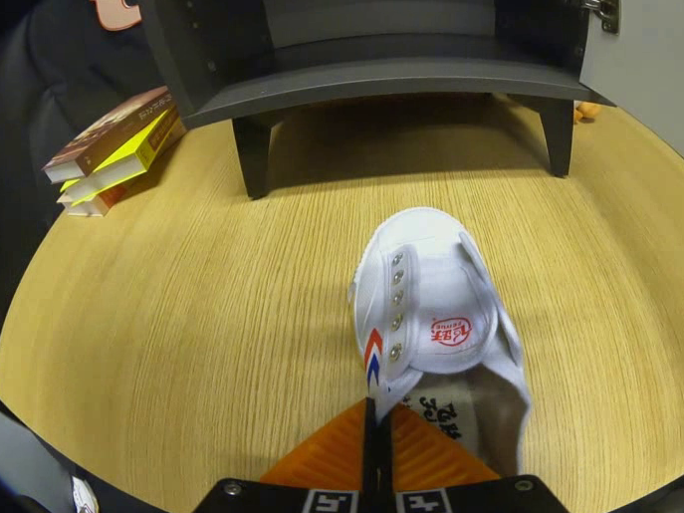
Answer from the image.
[request] How much distance separates the camera from the wooden floor at (182, 319) in mm? A rough figure will do.
[reply] ~259 mm
[request] I need the depth offset of the spot at (468, 121) relative to the grey shoe cabinet at (381, 80), please. Answer in mm. A rough figure will do.
[reply] ~146 mm
[request] Is the spot at (147, 116) less than 200 mm away from where the picture was taken?
[reply] No
[request] Find the real distance, not the image one, between the wooden floor at (182, 319) and the grey shoe cabinet at (381, 80). Answer in mm. A rough figure will do.
[reply] ~284 mm
[request] Find the distance between the spot at (378, 170) and the camera. Answer in mm. A rough figure will do.
[reply] ~331 mm
